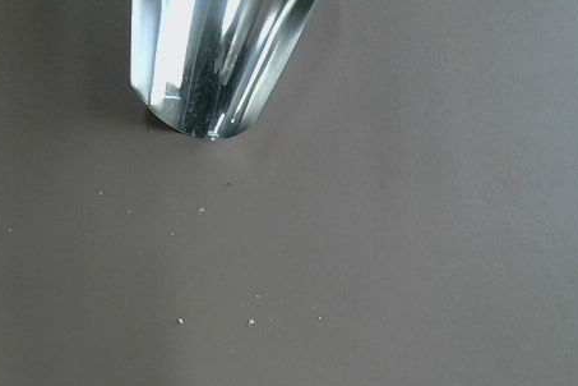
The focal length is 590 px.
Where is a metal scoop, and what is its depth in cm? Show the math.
Pixel: (260, 8)
Edges: (132, 54), (290, 54)
Span in the image = 290 − 132 = 158 px
Real span ≈ 8.3 cm
Depth = focal length × real span / span in the image = 590 × 8.3 / 158 = 31.0 cm
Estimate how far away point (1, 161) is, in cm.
32.6
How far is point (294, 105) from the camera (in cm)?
32.4
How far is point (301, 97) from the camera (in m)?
0.323
